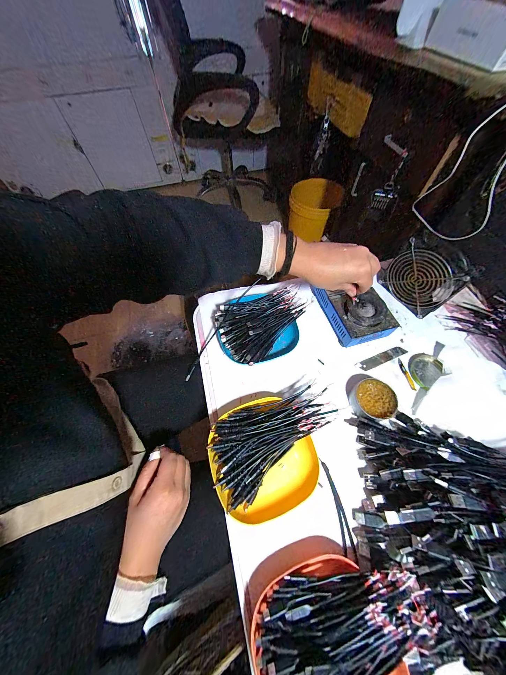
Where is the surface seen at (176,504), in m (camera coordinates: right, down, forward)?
(-0.102, 0.223, 0.289)

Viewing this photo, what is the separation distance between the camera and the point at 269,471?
31.3 cm

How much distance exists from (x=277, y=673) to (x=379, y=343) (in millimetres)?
426

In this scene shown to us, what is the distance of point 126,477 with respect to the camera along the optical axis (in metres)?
0.252

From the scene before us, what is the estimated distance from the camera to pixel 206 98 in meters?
1.073

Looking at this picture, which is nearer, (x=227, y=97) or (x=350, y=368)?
(x=350, y=368)

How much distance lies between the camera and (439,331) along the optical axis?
0.423m

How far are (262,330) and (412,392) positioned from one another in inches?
10.77

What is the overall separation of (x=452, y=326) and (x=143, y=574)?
630 millimetres

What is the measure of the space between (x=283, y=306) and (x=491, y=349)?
0.371 m

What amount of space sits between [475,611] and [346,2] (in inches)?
59.10

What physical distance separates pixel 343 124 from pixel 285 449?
1.022 metres

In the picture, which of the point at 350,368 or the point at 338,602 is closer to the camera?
the point at 338,602

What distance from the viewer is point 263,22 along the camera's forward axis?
905 millimetres

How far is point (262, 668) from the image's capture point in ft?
0.689

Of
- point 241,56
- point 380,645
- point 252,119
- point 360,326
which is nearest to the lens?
point 380,645

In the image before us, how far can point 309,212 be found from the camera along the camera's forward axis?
1012mm

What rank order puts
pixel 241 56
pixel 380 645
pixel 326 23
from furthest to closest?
pixel 241 56
pixel 326 23
pixel 380 645

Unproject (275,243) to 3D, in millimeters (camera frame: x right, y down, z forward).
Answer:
(29, -120, 277)

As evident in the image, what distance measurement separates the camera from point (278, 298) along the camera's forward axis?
41.0 centimetres

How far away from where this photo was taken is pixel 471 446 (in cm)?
28.4

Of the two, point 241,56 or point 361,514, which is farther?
point 241,56

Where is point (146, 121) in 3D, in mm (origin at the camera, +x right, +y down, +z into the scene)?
(-591, -1202, 1205)
